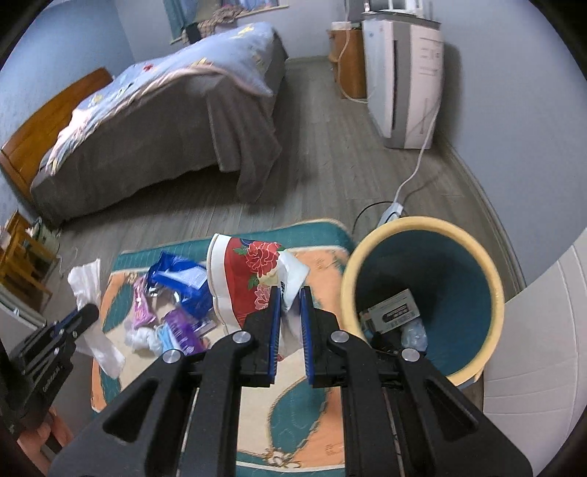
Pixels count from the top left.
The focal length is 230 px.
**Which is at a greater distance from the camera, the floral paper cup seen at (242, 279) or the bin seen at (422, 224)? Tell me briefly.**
The bin is further.

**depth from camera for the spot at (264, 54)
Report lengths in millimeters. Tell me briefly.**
Depth: 809 millimetres.

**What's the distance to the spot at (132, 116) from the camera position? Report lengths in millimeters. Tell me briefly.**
It's roughly 579 millimetres from the lens.

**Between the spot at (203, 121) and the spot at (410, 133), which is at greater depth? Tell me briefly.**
The spot at (410, 133), by depth.

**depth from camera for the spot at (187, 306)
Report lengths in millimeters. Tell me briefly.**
Estimated at 301 millimetres.

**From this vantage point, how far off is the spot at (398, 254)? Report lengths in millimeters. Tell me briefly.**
It's about 367 millimetres away.

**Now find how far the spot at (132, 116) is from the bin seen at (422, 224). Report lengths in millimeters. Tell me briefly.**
933 millimetres or so.

